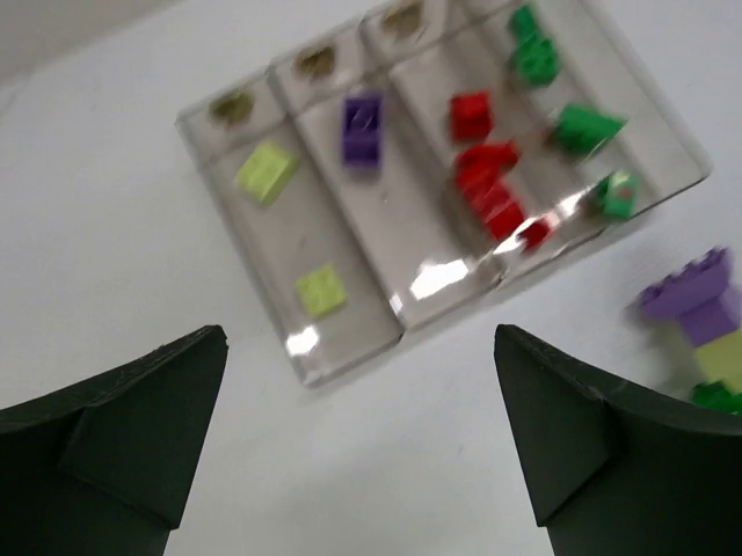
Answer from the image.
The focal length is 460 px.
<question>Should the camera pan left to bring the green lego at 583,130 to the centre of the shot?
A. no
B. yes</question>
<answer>A</answer>
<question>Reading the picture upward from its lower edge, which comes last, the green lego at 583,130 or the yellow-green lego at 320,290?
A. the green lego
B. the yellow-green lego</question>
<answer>A</answer>
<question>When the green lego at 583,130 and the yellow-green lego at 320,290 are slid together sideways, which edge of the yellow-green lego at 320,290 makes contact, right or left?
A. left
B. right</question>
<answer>B</answer>
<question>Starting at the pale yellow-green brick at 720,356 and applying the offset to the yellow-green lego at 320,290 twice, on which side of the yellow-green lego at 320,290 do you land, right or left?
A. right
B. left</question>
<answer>B</answer>
